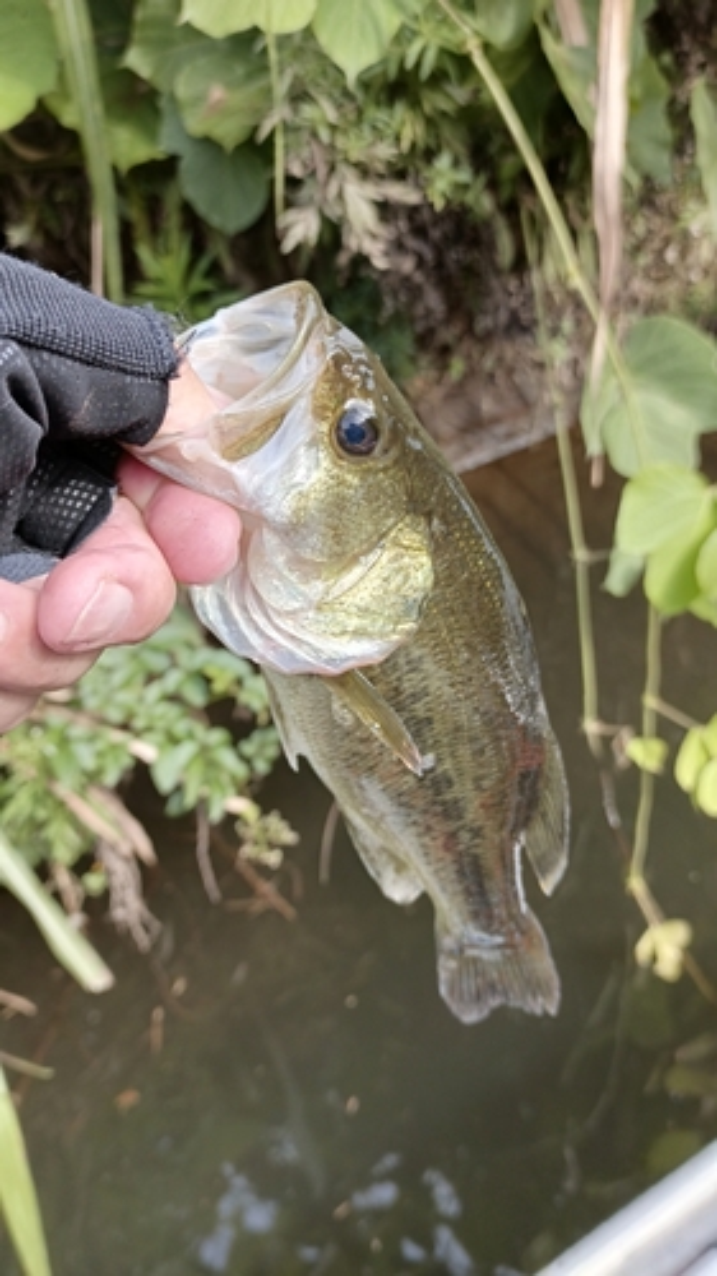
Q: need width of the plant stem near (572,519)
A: 0.4 centimeters
